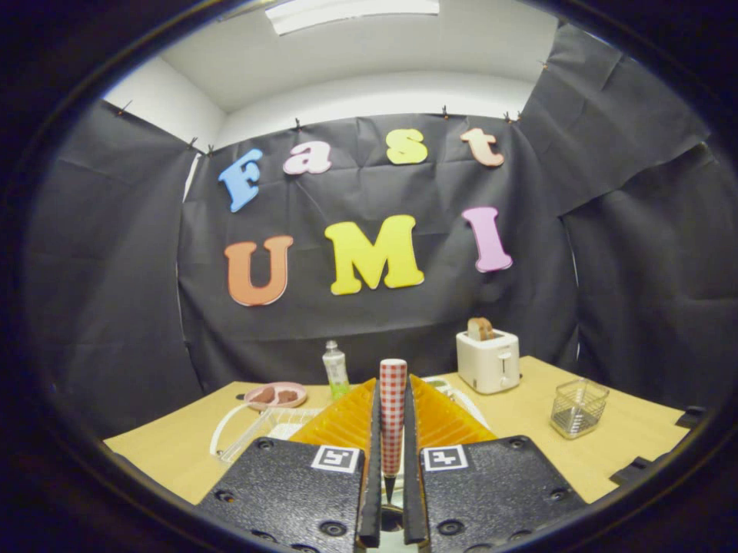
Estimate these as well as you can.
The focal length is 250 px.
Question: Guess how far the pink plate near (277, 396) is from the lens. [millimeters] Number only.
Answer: 690

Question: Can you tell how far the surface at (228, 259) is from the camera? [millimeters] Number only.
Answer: 930

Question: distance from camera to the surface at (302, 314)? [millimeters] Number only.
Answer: 899

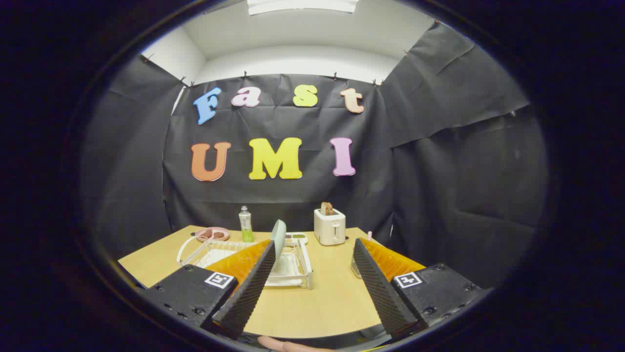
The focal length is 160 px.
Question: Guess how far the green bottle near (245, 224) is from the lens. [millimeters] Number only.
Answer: 702

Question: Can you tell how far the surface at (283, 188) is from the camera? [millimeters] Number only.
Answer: 988

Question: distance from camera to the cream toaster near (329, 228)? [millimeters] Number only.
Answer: 700

